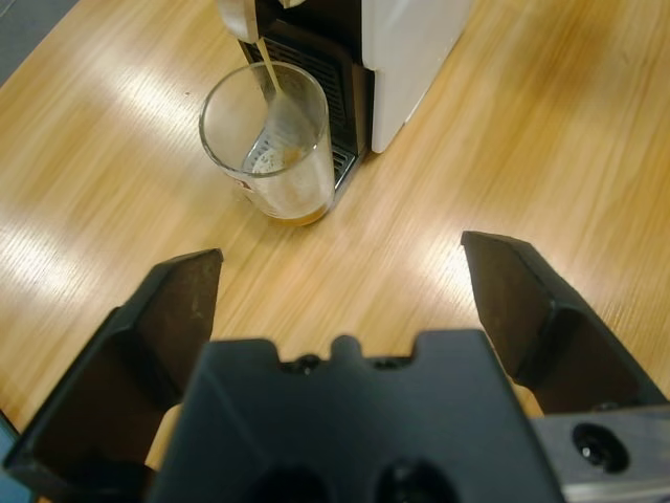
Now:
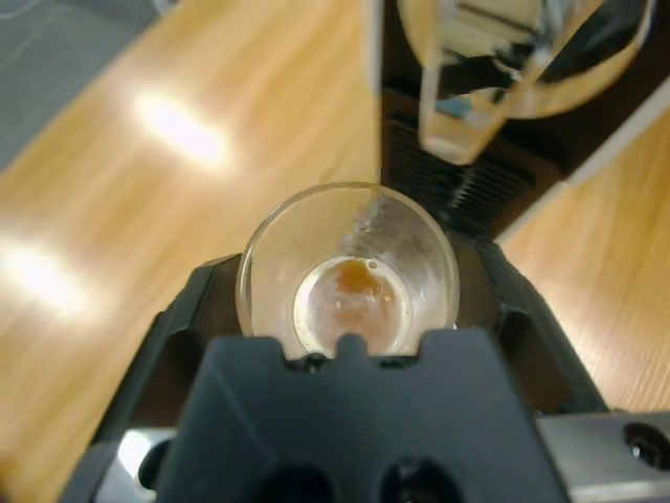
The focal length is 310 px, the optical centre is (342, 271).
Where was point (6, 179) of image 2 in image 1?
out of view
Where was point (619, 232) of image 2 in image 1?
[491, 134]
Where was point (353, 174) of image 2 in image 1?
hidden
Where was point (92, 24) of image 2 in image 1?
out of view
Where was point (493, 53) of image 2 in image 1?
out of view
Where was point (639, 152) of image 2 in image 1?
[519, 63]
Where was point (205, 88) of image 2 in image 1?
[138, 32]
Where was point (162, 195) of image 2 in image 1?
[103, 127]
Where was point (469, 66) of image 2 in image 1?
out of view
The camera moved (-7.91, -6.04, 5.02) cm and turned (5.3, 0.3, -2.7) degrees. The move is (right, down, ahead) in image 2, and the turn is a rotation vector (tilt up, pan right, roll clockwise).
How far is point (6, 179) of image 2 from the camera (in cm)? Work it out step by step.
Same point in image 1: out of view, so can't triangulate
Estimated depth: about 28.1 cm
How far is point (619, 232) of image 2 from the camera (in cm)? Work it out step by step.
Same point in image 1: (491, 134)
Lens distortion: small
With the camera's turn undone = (491, 134) rotated by (-5.3, -0.3, 2.7) degrees = (489, 174)
Shift in x = 489 - 619 = -130 px
Pixels from centre = 489 - 342 = 147 px
Depth = (focal length * move right - pixels from centre * move ahead) / shift = (310 * (-7.91) - 147 * 5.02) / (-130) = (-2452.1 - 737.94) / (-130) = -3190.04 / (-130) = 24.5 cm
